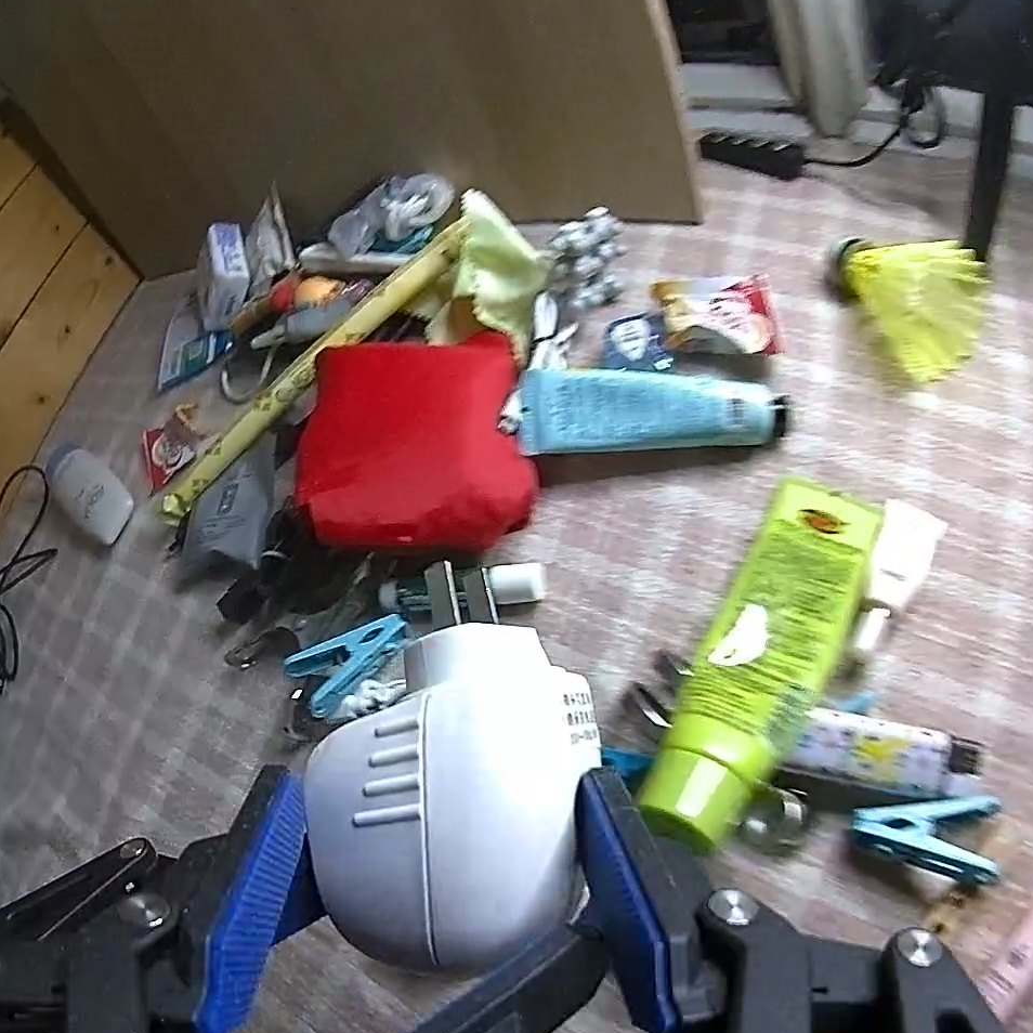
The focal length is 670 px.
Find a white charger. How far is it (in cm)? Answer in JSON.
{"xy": [449, 840], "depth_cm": 10.5}
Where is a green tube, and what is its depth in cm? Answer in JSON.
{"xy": [762, 644], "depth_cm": 19.3}
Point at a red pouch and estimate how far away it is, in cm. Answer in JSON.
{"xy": [412, 450], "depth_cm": 27.0}
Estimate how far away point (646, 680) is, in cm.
23.7
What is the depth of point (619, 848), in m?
0.10
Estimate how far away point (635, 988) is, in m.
0.07
